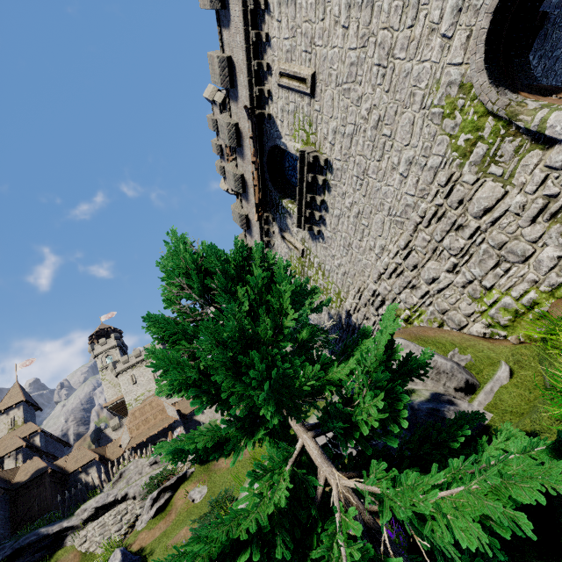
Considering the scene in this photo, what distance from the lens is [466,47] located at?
6.61m

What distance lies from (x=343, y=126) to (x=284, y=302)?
9.20 metres

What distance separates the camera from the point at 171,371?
330cm

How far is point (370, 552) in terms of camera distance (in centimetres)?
236

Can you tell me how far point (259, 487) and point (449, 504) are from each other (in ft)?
6.15

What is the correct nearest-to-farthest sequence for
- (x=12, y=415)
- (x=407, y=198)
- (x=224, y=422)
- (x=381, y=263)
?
(x=224, y=422) < (x=407, y=198) < (x=381, y=263) < (x=12, y=415)

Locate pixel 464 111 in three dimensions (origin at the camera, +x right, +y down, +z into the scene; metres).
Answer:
(4.70, -4.31, 7.17)

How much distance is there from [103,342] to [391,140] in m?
75.5

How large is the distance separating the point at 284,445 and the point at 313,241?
13.0m

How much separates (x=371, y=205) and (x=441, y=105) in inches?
154

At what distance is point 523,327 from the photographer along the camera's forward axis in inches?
282

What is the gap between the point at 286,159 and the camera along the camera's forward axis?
1580 cm

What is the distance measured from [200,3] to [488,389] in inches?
750

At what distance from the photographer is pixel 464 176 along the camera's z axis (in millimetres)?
7754

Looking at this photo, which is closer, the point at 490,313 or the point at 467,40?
the point at 467,40

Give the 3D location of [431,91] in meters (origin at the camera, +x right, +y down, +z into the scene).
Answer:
(4.08, -5.12, 7.61)

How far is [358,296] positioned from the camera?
13.4 metres

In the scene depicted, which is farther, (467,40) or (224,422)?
(467,40)

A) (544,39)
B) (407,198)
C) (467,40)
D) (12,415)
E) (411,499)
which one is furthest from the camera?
(12,415)

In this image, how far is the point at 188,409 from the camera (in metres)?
37.2

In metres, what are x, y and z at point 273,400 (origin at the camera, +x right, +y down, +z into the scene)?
(-0.07, 1.19, 2.80)

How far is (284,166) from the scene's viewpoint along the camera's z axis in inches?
642

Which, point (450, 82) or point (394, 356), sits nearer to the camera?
point (394, 356)
